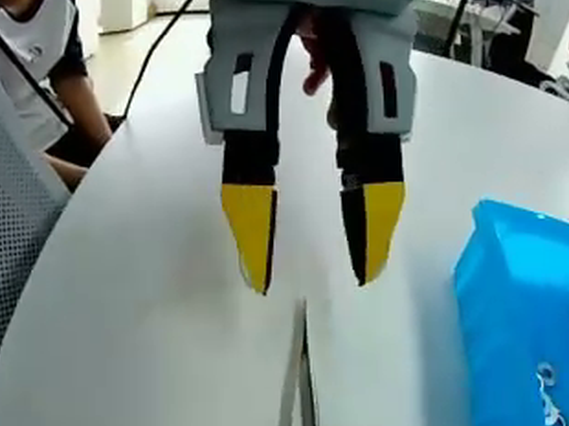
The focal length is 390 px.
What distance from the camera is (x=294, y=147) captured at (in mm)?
318

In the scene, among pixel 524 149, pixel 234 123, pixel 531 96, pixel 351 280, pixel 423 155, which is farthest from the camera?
pixel 531 96

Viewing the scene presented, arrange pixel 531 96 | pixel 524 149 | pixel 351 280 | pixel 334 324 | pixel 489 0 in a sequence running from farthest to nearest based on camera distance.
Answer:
pixel 489 0, pixel 531 96, pixel 524 149, pixel 351 280, pixel 334 324

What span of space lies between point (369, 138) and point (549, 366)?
158 mm

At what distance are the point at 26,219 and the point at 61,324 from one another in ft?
0.321

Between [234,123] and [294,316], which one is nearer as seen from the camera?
[234,123]

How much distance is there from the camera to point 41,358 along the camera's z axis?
160 mm

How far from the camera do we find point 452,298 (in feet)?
0.678

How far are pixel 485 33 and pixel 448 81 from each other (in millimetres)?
1843

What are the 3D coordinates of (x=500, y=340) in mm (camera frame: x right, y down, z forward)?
(95, 53, 145)

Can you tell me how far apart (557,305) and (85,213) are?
323 mm

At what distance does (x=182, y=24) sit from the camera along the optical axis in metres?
3.516

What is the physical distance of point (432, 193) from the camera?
0.288 m

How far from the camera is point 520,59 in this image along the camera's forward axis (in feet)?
6.288

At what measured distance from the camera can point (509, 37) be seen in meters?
1.871

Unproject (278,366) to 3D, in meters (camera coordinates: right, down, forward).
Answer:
(-0.004, 0.070, 0.168)

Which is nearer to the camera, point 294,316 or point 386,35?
point 386,35

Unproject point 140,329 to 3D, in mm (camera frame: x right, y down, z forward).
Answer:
(-73, 54, 178)

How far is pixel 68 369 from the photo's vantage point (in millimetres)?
157

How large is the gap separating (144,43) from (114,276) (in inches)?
137.65

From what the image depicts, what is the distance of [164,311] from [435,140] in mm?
298

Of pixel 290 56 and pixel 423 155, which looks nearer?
pixel 423 155

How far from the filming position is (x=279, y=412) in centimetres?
15.0
